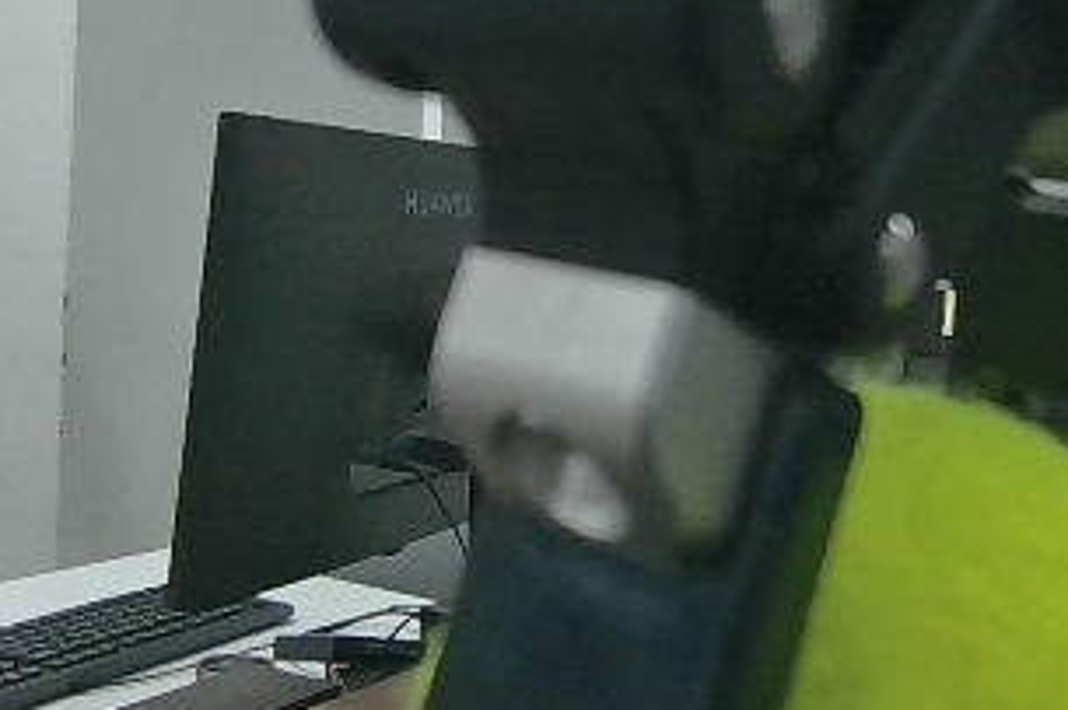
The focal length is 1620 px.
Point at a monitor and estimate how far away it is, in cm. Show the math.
Pixel: (320, 470)
Edges: (314, 570), (359, 135)
Size in pixels = √((359 − 314)² + (570 − 135)²) = 437 px
Physical size ≈ 31.1 cm
Depth = focal length × physical size / size in pixels = 1620 × 31.1 / 437 = 115.3 cm
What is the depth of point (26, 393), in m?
2.418
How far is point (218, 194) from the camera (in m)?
1.007
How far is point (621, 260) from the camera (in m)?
0.093
